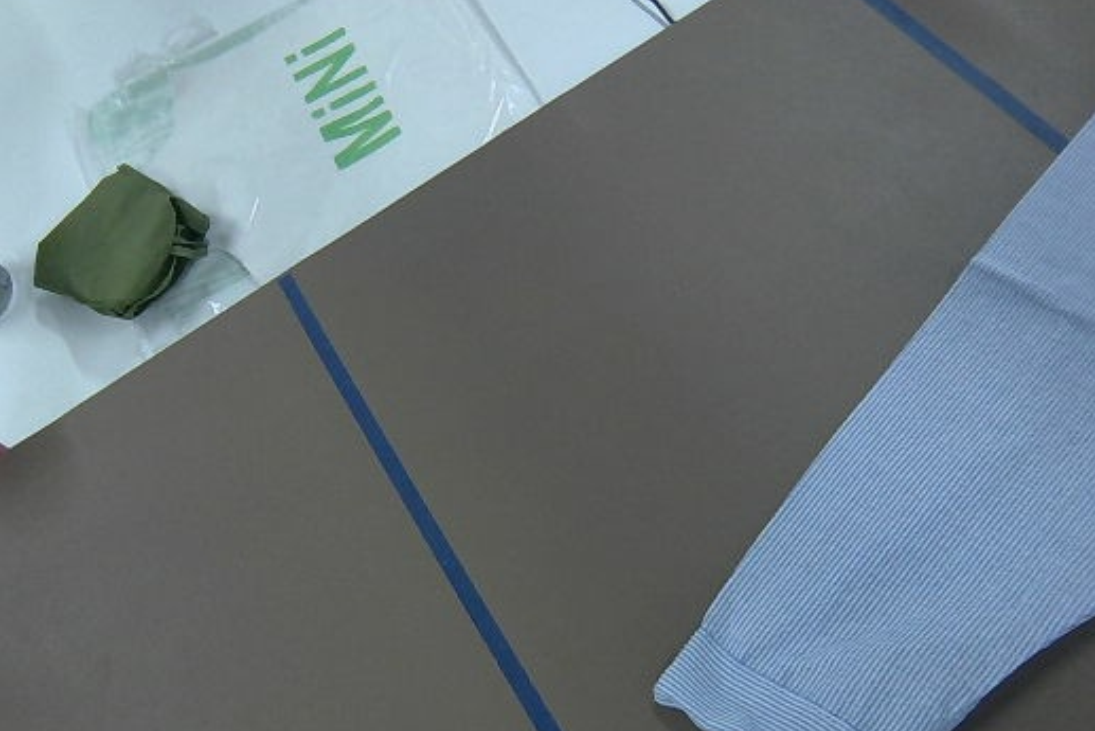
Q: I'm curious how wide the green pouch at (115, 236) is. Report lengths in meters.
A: Roughly 0.111m.
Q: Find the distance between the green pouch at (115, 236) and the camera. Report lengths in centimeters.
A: Estimated at 75.5cm.
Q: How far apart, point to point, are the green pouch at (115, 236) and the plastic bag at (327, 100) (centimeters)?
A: 20.8cm
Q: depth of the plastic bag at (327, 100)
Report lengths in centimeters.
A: Around 82.0cm.
